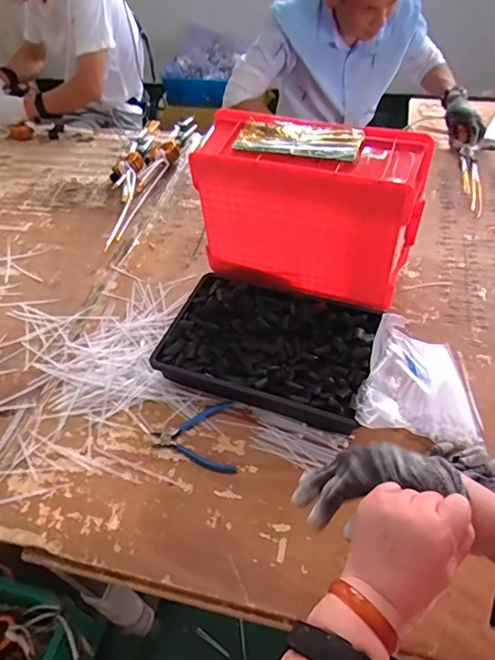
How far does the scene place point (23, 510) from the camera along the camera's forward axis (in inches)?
28.63

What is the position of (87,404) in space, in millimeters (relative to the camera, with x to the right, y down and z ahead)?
(-279, 130, 839)

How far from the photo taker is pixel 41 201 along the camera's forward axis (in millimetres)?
1267

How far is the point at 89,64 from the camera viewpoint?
4.822 ft

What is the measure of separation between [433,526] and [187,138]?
1296mm

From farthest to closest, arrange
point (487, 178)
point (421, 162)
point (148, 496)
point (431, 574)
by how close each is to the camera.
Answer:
point (487, 178) > point (421, 162) > point (148, 496) > point (431, 574)

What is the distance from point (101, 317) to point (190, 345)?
24.0 centimetres

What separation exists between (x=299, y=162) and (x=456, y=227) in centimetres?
48.6

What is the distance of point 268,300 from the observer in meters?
0.909

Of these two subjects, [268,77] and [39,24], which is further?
[39,24]

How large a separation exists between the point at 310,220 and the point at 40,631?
994mm

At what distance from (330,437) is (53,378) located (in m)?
0.504

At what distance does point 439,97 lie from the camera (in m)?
1.380

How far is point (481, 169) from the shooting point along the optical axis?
1195 millimetres

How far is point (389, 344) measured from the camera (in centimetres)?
77.6

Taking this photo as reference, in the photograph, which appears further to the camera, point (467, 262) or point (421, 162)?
point (467, 262)

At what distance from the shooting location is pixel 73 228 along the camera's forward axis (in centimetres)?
118.6

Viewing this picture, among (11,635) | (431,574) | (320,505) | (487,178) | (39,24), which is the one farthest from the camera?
(39,24)

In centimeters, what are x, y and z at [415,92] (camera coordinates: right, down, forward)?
(53.3, -75.1, 152.4)

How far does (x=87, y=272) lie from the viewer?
1.072 metres

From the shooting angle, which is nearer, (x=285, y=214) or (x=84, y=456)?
(x=84, y=456)

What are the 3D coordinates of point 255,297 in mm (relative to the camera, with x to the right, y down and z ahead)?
(15, -62, 918)

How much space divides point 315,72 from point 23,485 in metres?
1.193
